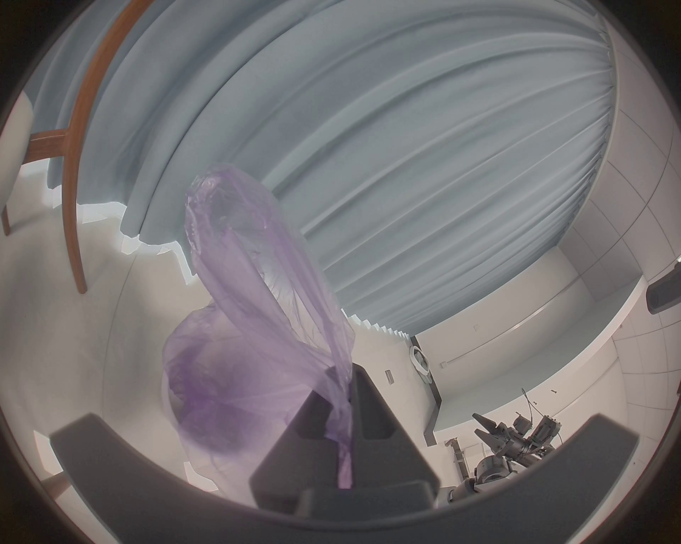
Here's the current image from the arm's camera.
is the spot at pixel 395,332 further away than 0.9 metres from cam Yep.
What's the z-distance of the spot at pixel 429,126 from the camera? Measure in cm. Approximately 38.2 centimetres.
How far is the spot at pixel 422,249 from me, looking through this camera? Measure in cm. Maybe 88.2 centimetres.
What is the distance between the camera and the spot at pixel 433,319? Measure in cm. It's about 220.1 centimetres away.
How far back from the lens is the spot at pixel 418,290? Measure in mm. Its depth is about 1278 millimetres.
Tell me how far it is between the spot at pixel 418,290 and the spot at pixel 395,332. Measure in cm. Estimated: 105.5 centimetres.
